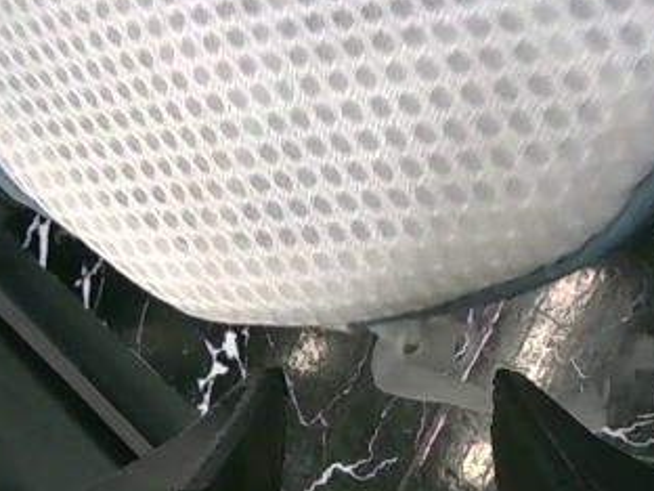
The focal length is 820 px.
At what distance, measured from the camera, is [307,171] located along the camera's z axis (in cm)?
12.6

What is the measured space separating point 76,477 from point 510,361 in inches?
7.93

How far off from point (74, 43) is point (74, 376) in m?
0.24

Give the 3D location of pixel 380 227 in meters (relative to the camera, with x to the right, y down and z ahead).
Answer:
(0.008, -0.003, 0.123)

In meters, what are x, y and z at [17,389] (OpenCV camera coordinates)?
(-0.134, 0.063, 0.364)

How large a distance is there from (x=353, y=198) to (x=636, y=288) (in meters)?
0.10

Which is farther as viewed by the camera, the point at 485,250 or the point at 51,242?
the point at 51,242

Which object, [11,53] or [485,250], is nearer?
[485,250]

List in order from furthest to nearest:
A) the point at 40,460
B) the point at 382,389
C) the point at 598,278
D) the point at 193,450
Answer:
1. the point at 40,460
2. the point at 382,389
3. the point at 598,278
4. the point at 193,450

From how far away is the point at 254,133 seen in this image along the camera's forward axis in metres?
0.13

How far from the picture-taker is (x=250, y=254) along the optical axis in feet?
0.44

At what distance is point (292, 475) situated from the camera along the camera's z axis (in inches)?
10.42

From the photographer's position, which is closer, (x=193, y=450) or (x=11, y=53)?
(x=193, y=450)

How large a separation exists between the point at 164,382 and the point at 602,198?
226 mm

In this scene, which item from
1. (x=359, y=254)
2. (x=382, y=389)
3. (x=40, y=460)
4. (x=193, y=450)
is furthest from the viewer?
(x=40, y=460)

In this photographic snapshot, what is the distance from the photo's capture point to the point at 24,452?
14.09 inches

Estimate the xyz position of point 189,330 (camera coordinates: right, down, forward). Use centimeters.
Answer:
(-4.8, 3.0, 29.6)

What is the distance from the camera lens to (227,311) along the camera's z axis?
143mm

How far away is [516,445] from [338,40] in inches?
2.53

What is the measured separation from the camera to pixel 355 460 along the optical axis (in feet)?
0.81

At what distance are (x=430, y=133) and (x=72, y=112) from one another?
6.2 centimetres

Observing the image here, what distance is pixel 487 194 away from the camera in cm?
11.6

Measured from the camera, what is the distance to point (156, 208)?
0.14 m
